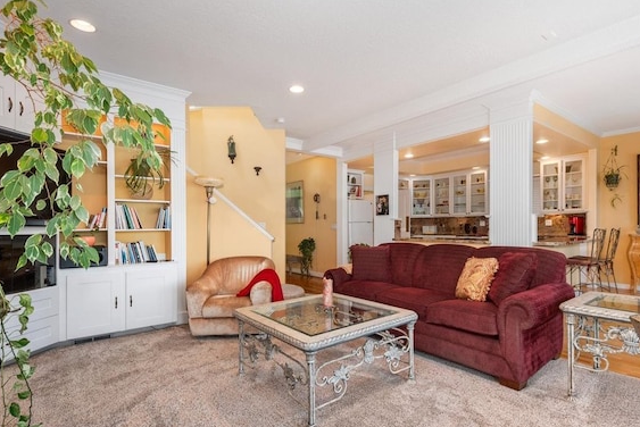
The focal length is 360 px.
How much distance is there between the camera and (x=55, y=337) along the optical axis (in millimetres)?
3430

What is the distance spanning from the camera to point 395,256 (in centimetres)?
411

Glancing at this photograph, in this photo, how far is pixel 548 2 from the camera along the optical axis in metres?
2.40

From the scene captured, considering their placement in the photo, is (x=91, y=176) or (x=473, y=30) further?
(x=91, y=176)

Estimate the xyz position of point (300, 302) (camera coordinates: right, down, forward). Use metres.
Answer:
(-0.16, 0.77, 3.13)

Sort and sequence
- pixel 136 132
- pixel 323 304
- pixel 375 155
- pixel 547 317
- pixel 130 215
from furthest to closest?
1. pixel 375 155
2. pixel 130 215
3. pixel 323 304
4. pixel 547 317
5. pixel 136 132

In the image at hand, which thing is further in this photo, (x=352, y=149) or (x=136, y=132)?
(x=352, y=149)

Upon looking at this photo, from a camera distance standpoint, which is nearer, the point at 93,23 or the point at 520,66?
the point at 93,23

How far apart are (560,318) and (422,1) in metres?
2.69

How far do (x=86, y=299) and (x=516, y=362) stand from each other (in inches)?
151

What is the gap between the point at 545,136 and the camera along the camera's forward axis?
4738mm

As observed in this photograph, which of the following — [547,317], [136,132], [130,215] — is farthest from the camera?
[130,215]

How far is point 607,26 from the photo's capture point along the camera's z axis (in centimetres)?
270

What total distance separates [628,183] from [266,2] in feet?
20.6

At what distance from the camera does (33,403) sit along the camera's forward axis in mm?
2387

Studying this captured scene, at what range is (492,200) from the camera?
160 inches

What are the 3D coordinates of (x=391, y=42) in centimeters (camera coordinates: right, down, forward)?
(61, -145, 296)

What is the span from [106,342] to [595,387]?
4153 millimetres

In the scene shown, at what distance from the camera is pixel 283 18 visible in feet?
8.68

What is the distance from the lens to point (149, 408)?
232 centimetres

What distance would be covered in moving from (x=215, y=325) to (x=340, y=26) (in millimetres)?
2914

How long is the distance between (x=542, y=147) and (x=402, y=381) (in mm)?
4674

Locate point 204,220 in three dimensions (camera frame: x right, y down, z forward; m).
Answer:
(-1.47, 0.09, 4.59)
